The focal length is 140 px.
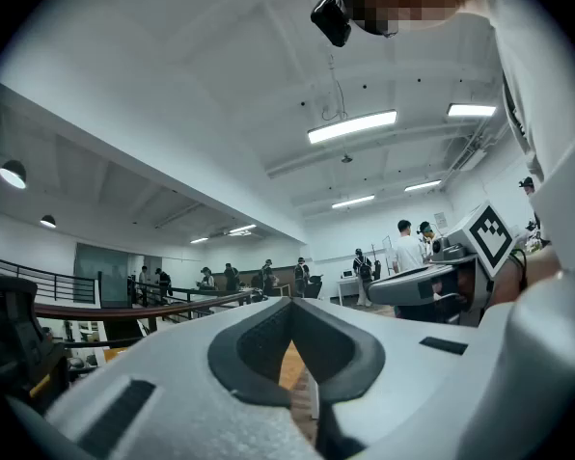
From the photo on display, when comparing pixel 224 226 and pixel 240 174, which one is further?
pixel 224 226

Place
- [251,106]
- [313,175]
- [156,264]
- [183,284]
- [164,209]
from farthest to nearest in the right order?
[183,284] > [156,264] > [164,209] > [313,175] > [251,106]

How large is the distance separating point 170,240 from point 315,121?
701.1 centimetres

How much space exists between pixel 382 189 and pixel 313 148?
304.1cm

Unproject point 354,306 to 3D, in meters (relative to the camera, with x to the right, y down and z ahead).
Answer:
(1.858, 2.137, 3.583)

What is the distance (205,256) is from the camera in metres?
6.41

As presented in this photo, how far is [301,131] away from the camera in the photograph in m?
2.40

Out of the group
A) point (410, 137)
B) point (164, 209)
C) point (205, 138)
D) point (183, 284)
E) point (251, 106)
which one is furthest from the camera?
point (183, 284)

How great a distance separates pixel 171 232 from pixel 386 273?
878.4cm

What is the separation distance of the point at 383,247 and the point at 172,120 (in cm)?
581.6

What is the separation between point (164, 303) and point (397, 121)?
688.2 cm

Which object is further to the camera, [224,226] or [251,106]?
[224,226]

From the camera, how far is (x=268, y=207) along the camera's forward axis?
9.936 feet

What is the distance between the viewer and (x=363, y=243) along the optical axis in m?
4.78

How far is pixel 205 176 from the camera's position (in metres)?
1.56

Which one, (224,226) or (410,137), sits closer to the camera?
(410,137)

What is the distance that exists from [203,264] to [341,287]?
604.1 centimetres

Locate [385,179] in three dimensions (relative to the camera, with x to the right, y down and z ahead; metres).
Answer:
(2.946, -1.509, 3.753)

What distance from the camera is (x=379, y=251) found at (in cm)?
451.7

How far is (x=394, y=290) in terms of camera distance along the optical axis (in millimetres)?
138

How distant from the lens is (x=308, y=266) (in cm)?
532.8

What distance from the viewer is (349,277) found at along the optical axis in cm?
444.4

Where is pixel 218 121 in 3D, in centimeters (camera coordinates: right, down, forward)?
(-107.8, -168.9, 182.0)
